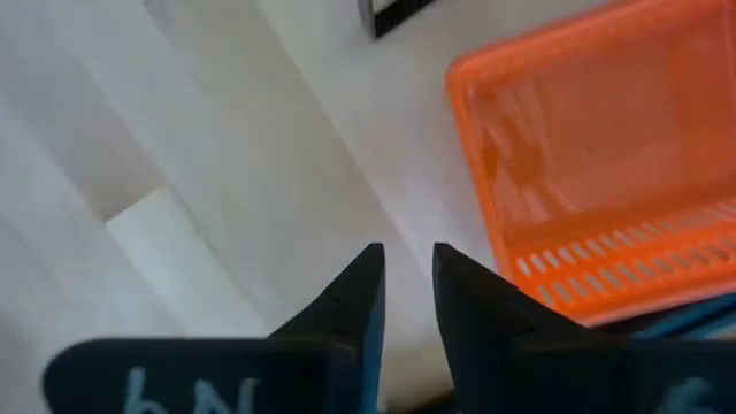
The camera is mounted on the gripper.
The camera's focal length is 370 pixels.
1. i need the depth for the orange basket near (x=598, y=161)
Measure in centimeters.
It's about 18.7 cm away.
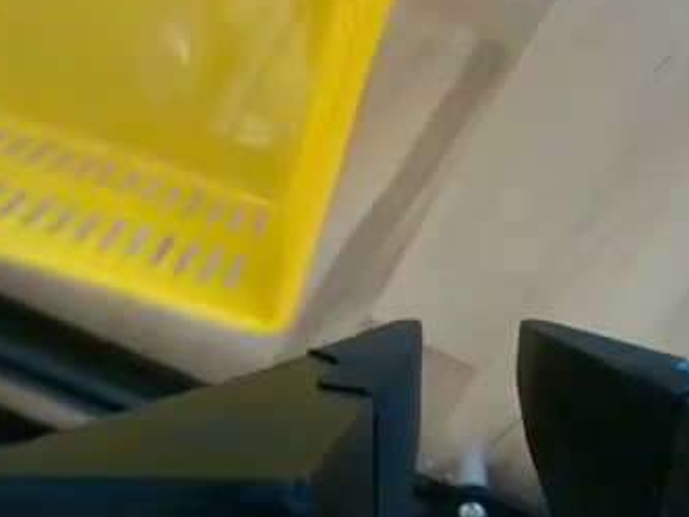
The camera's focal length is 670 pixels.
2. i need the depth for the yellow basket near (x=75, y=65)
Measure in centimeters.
It's about 21.5 cm away.
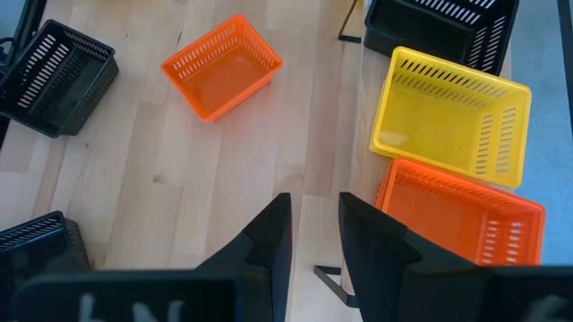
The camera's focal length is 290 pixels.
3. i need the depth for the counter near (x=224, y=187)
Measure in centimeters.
It's about 46.0 cm away.
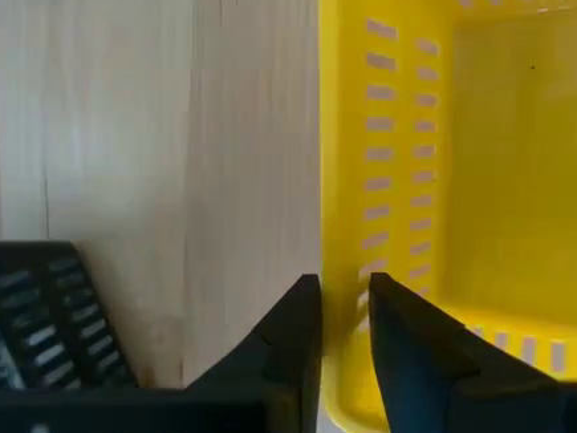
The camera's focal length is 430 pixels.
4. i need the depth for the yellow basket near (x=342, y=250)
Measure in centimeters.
It's about 9.2 cm away.
